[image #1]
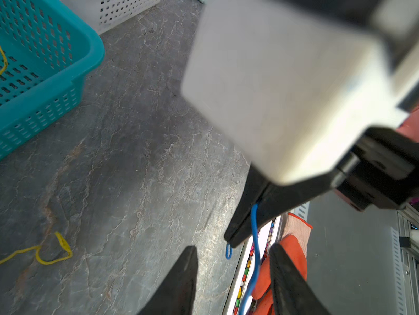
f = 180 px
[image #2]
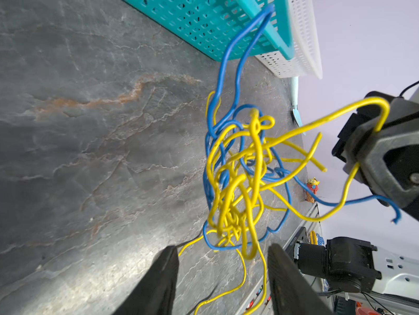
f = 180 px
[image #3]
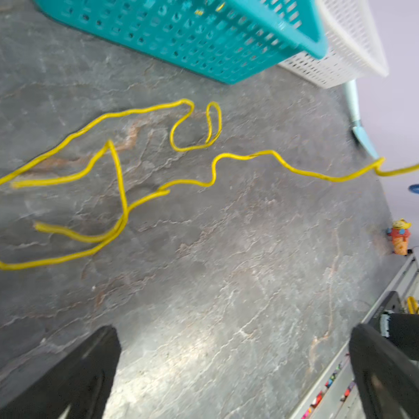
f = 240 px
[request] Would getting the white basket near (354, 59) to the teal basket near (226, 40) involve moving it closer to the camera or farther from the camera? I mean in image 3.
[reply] Closer
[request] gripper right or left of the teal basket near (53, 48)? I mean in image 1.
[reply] Right
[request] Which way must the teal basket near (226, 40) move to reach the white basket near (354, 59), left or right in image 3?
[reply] Right
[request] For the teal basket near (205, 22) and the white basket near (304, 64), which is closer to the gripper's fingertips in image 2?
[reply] The teal basket
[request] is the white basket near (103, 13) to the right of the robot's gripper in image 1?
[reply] No
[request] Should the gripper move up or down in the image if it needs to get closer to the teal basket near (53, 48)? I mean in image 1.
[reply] Up
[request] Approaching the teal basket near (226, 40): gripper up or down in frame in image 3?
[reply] Up
